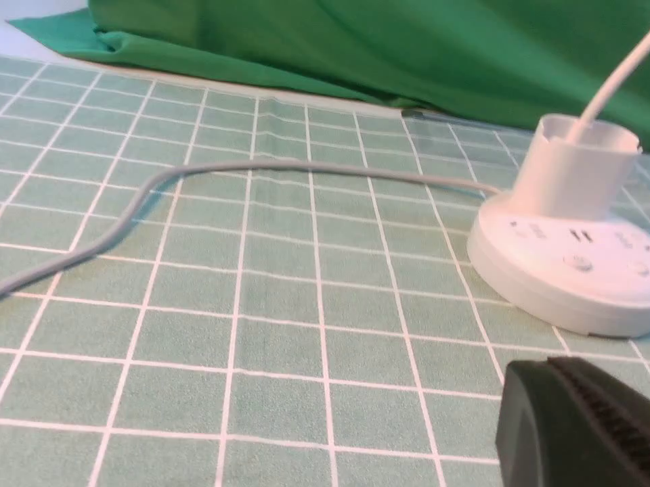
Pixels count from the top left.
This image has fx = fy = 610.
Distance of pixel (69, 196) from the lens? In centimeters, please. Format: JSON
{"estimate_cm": 40.2}

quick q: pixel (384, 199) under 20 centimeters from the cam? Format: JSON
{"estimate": false}

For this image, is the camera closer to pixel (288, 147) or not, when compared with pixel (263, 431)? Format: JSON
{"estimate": false}

